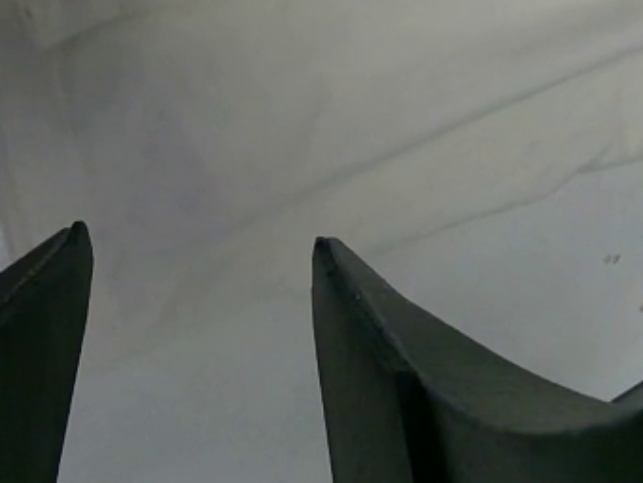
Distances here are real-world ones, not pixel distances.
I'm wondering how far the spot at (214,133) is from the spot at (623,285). Best guess: 22.6cm.
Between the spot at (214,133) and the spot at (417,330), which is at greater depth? The spot at (214,133), it's more distant.
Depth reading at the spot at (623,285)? Close to 37.5cm.
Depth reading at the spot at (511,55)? The depth is 28.7cm.
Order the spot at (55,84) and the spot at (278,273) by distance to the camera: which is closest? The closer one is the spot at (55,84).
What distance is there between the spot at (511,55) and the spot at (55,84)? Roughly 17.1cm in a straight line.
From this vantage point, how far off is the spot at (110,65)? Around 22.4cm.
